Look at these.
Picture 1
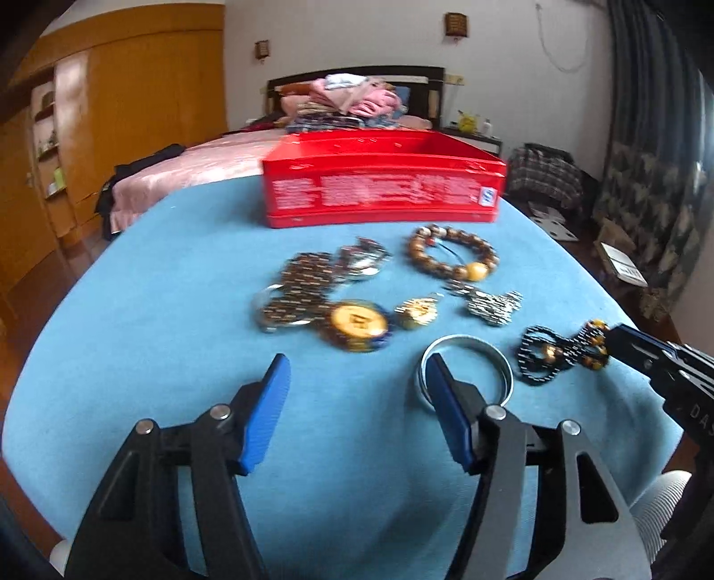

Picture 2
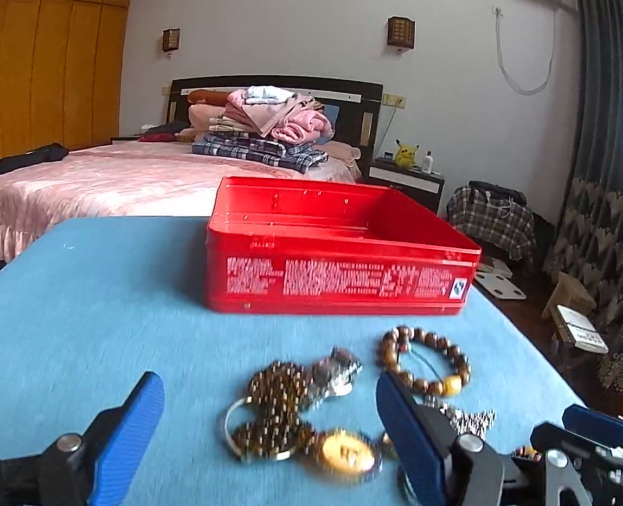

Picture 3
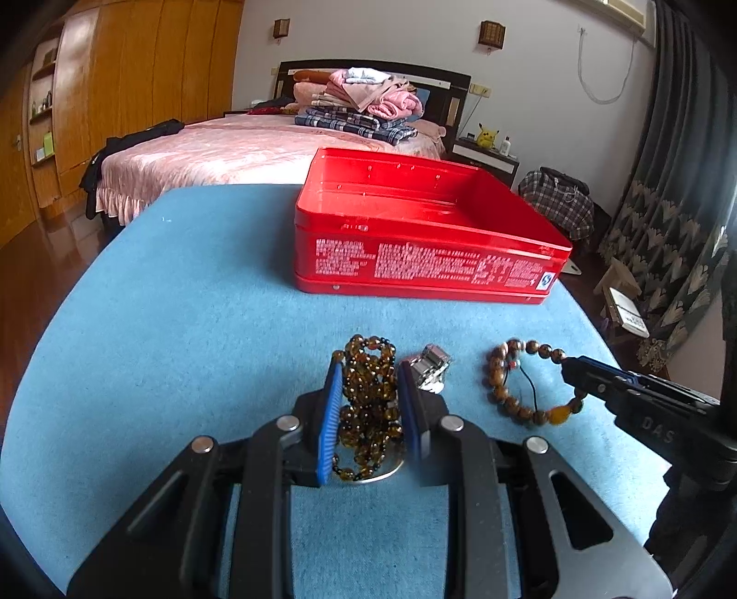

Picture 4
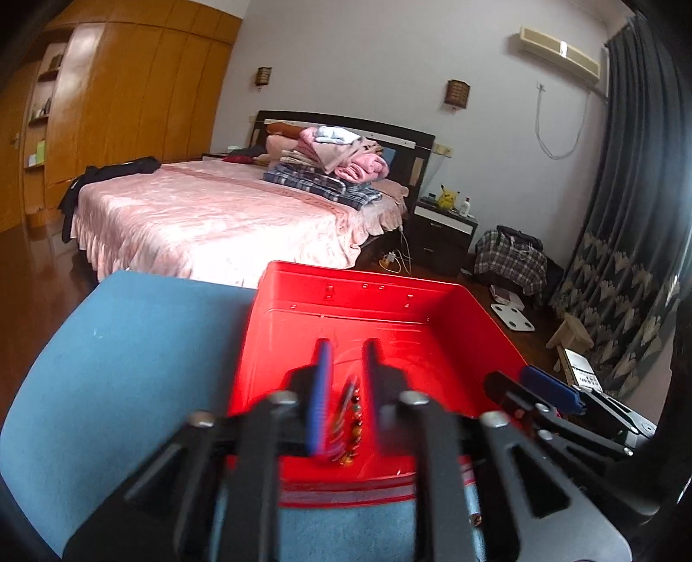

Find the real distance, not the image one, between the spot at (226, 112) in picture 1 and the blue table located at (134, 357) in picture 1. About 13.2ft.
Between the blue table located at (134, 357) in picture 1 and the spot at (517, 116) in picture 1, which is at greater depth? Probably the spot at (517, 116) in picture 1.
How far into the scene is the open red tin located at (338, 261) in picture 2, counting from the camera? 0.8ft or so.
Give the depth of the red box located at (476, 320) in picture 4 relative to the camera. Roughly 0.9ft from the viewpoint.
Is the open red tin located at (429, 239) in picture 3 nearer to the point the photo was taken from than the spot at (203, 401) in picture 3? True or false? False.
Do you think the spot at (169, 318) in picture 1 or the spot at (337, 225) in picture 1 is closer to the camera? The spot at (169, 318) in picture 1, it seems.
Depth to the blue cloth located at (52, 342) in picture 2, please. Somewhere near 0.6ft.
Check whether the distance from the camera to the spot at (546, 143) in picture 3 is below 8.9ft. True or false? True.
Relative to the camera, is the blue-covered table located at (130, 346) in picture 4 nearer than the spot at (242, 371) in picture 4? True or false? False.
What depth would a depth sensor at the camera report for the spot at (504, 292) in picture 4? 6.0ft or so.
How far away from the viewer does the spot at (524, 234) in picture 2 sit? Close to 6.3ft.
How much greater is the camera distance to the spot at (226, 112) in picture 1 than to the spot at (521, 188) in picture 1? The gap is 3.5ft.
